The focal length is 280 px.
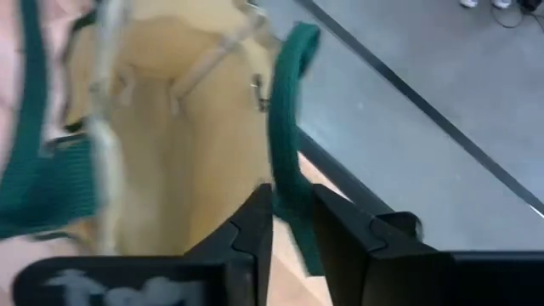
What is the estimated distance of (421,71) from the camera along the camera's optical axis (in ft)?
5.08

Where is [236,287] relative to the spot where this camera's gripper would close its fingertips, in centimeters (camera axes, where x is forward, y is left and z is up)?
(-6.7, 1.6, -0.3)

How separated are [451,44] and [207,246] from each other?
6.784 ft

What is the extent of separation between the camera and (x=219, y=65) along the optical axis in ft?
0.91

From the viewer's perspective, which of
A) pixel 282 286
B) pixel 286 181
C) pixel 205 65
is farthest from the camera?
pixel 205 65

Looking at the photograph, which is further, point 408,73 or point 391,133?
point 408,73

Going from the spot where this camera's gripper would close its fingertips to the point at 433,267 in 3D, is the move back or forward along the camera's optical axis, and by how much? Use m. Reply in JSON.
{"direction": "back", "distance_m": 0.070}

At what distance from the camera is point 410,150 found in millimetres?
1376

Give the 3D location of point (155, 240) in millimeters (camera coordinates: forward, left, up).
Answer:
(252, 105, -82)

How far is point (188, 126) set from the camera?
0.29m

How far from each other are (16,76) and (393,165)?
1.36 meters

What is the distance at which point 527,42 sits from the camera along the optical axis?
1.81 meters

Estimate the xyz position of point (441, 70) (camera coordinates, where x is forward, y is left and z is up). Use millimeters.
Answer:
(1584, -983, 468)

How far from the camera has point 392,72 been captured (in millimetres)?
1506

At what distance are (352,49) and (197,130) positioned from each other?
1.43 meters

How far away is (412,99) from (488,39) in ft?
2.65

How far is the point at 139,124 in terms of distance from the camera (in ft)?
0.92

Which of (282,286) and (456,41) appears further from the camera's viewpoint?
(456,41)

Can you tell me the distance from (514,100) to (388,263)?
2139mm

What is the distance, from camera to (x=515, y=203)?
1.40 metres

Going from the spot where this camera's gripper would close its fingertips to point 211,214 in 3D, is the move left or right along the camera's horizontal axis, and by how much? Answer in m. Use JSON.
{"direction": "left", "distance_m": 0.067}

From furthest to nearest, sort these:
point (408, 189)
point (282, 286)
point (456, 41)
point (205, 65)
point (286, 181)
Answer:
point (456, 41)
point (408, 189)
point (205, 65)
point (282, 286)
point (286, 181)

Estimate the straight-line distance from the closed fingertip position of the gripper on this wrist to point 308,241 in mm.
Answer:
18

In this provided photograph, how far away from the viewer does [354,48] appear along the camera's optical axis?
4.975ft

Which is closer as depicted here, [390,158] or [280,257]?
[280,257]

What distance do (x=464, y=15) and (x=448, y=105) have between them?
740mm

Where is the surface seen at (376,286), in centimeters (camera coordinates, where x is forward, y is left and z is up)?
(5.6, -2.1, -2.8)
